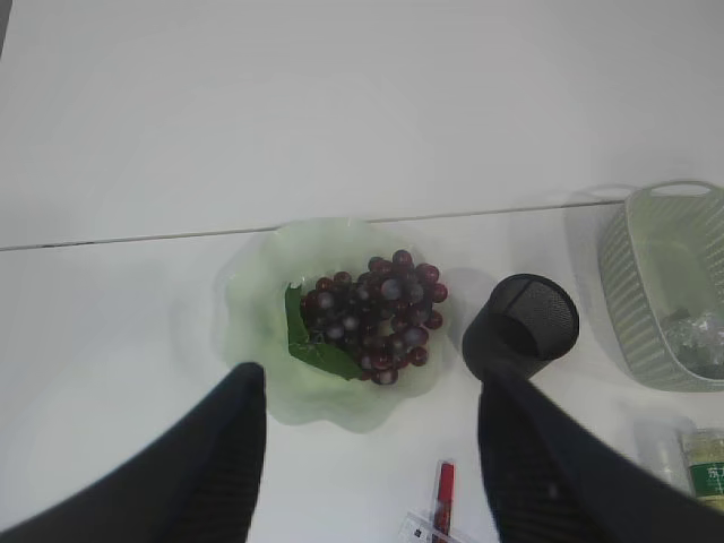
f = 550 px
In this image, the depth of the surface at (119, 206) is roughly 629 millimeters.
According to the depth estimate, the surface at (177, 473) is 77 millimeters from the camera.
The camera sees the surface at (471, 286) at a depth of 620 millimeters.
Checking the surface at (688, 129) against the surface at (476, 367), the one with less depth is the surface at (476, 367).
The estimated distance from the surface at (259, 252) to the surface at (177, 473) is 488 millimeters.
